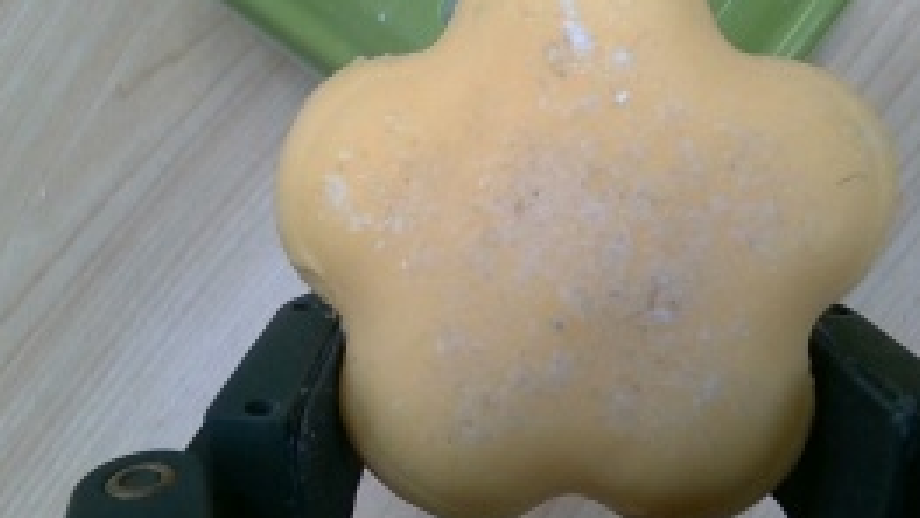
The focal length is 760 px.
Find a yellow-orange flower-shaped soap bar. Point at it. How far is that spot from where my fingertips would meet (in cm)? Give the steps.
Where the fingertips would meet: pixel (547, 383), depth ≈ 11.4 cm
Yellow-orange flower-shaped soap bar: pixel (589, 190), depth ≈ 7.4 cm
Ahead = object depth − fingertip depth = 7.4 − 11.4 = -4.0 cm
Right of the fingertips ≈ 0.1 cm
Down from the fingertips ≈ -2.1 cm
Total distance = √(ahead² + right² + down²) = √((-4.0)² + 0.1² + (-2.1)²) = 4.5 cm
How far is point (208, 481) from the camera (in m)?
0.070
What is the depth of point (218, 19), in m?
0.186
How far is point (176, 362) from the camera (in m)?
0.193
